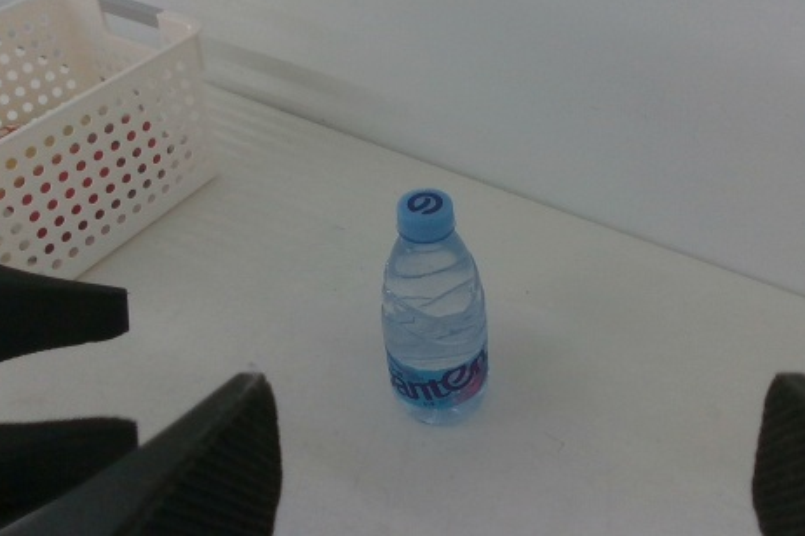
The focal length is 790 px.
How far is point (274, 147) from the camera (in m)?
0.752
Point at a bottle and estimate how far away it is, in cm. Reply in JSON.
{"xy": [434, 315], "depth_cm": 44.5}
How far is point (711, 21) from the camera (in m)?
0.520
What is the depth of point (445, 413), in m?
0.500
